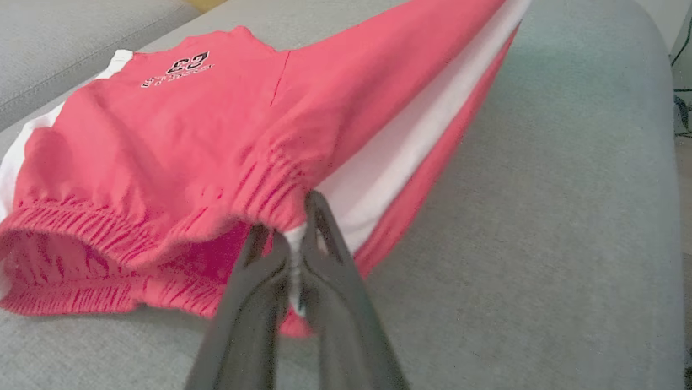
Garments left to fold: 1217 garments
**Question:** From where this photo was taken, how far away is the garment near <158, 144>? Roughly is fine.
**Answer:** About 23 centimetres.

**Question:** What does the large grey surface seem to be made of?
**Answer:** It seems to be covered in woven fabric.

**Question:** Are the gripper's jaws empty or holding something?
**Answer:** They are pinching the edge of the red and white clothing.

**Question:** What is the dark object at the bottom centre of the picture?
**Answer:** The gripper's jaws

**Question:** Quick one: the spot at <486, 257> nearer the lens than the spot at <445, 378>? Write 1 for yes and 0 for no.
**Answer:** 0

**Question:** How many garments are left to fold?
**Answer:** There are 1217 garments left to fold.

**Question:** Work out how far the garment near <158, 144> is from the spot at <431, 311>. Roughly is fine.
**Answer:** About 17 centimetres.

